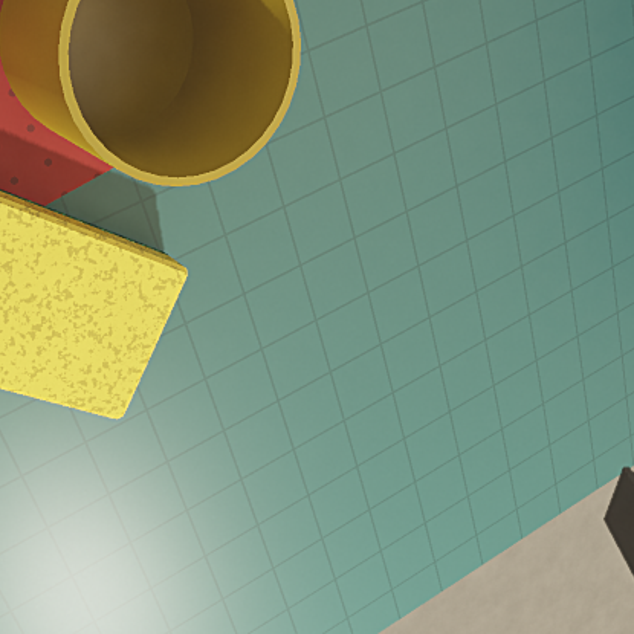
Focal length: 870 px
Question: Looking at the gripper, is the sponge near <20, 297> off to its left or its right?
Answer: left

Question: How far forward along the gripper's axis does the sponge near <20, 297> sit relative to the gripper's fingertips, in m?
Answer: 0.210 metres

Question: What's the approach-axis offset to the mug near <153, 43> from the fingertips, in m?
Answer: 0.277 metres

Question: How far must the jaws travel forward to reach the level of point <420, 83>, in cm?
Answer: 33.0 centimetres

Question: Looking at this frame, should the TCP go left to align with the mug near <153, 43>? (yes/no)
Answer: yes

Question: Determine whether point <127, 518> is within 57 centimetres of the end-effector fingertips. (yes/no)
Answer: yes

